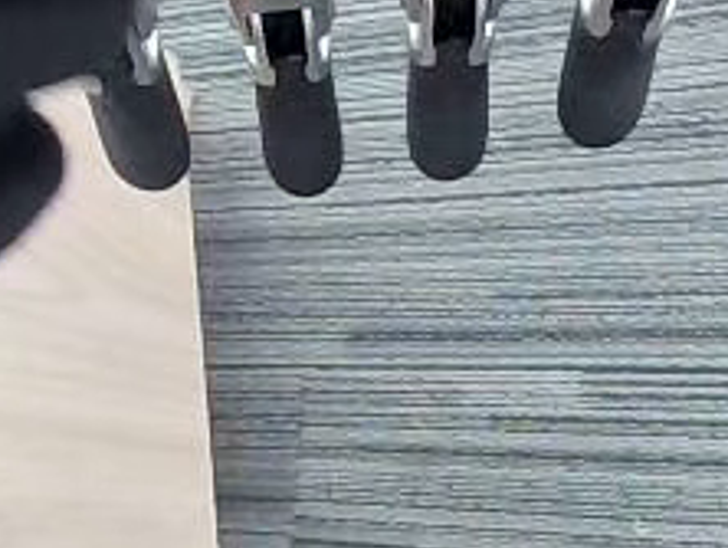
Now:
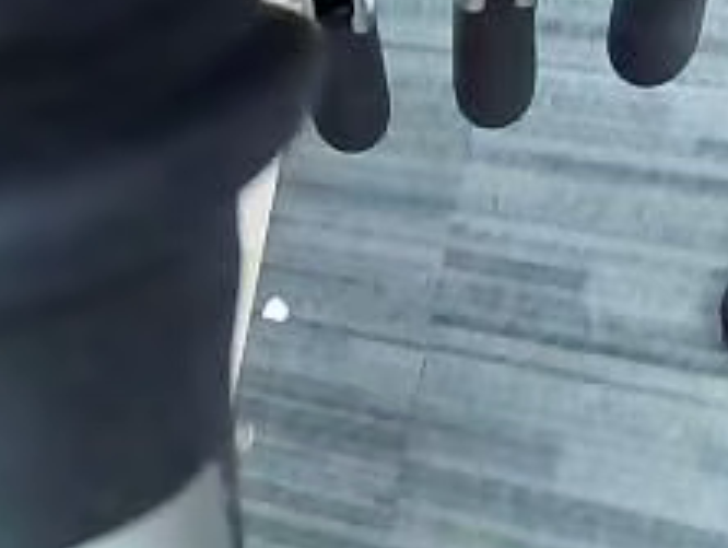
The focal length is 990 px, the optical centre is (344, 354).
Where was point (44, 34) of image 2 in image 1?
on the gripper
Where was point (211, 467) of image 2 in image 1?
on the gripper
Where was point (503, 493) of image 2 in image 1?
out of view
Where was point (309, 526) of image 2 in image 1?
out of view
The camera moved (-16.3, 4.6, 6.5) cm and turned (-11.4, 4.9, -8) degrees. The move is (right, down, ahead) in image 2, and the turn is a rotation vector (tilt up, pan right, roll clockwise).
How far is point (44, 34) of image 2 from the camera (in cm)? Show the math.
In image 1: it moves with the camera, so can't triangulate
Estimated depth ≈ 4.4 cm
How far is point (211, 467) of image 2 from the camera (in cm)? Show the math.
In image 1: it moves with the camera, so can't triangulate
Estimated depth ≈ 6.5 cm
